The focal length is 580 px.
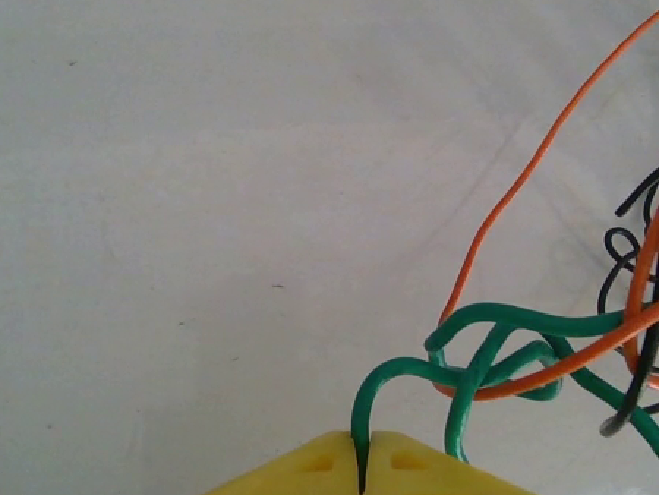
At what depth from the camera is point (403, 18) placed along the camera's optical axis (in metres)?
0.168

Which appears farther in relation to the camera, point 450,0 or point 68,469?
point 450,0

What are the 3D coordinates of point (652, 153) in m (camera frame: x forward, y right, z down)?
(0.175, 0.101, -0.030)

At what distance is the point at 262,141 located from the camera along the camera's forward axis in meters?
0.158

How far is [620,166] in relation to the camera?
0.172 metres

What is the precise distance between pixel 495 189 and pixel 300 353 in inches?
2.87

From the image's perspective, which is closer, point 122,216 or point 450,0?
point 122,216

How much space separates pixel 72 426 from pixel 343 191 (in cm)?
9.1

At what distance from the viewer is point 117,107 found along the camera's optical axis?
0.153 meters

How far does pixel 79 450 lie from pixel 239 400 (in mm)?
40

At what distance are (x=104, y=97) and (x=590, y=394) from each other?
0.518 ft

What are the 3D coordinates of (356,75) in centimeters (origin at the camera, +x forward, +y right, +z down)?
(16.4, 0.8, -4.9)

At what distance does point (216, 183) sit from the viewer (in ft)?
0.507

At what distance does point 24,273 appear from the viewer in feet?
0.478

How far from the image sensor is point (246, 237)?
0.154m

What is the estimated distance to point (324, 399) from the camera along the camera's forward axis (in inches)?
6.00

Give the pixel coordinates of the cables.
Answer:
(648, 317)
